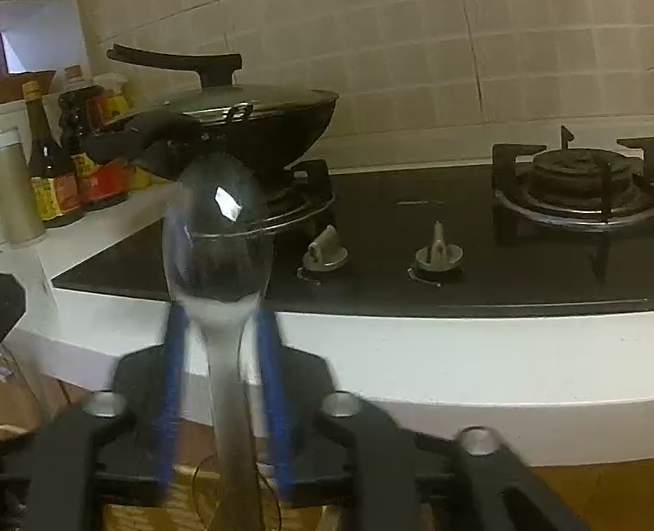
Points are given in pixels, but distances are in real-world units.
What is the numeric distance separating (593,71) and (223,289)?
0.769 m

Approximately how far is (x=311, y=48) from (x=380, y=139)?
206 mm

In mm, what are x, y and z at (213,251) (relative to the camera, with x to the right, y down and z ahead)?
(-32, -4, 127)

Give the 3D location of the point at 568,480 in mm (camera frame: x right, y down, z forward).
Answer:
(177, 151, 262)

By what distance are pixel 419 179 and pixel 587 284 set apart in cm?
36.8

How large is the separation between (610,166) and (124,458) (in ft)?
1.678

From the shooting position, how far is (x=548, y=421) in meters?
0.224

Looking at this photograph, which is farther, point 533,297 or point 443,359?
point 533,297

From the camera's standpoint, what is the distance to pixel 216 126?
1.389 feet

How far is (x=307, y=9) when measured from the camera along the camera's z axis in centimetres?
72.3

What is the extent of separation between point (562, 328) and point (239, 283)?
241mm

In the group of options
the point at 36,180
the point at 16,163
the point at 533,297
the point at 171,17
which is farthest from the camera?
the point at 171,17

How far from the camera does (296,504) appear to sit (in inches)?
2.94

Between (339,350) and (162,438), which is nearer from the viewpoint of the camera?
(162,438)

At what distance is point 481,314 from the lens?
31.6cm

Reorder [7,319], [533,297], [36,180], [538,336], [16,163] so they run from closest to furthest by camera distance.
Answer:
[7,319] → [538,336] → [533,297] → [16,163] → [36,180]

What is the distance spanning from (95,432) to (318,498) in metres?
0.041

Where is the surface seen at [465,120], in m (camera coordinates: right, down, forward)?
(0.247, -0.236, 0.732)

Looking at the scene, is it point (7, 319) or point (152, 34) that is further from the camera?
point (152, 34)

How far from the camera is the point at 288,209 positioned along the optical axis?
0.554 metres

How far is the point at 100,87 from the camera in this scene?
0.785 metres

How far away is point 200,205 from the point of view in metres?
0.130

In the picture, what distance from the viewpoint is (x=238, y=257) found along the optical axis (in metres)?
0.129
